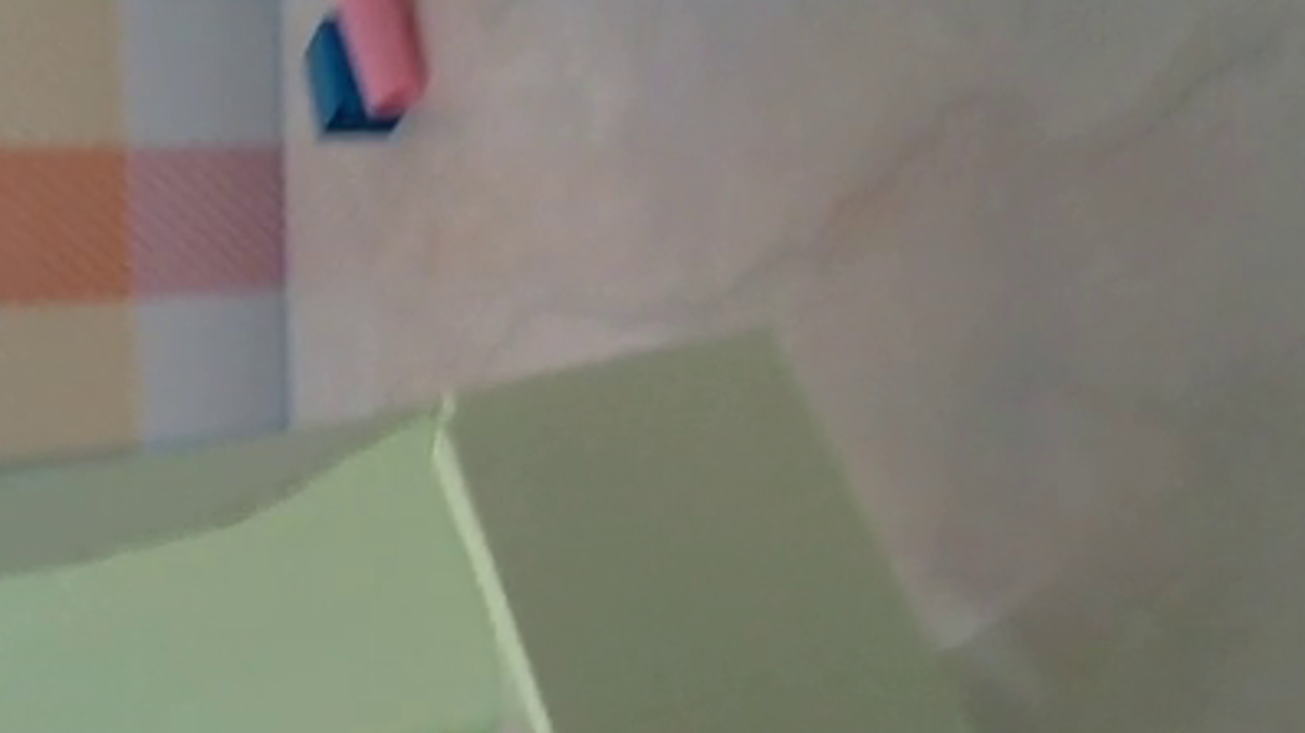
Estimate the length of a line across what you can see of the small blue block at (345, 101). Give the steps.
Real size ≈ 4.3 cm
Edges: (307, 48), (369, 133)
Size in pixels = √((369 - 307)² + (133 - 48)²) = 105 px
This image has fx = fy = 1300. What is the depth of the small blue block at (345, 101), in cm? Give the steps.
Distance from the camera = focal length · real size / size in pixels = 1300 · 4.3 / 105 = 53.2 cm
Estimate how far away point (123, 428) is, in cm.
75.7
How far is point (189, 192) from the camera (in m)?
0.740
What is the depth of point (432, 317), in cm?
53.7
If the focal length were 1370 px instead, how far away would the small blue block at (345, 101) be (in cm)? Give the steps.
Distance from the camera = focal length · real size / size in pixels = 1370 · 4.3 / 105 = 56.1 cm
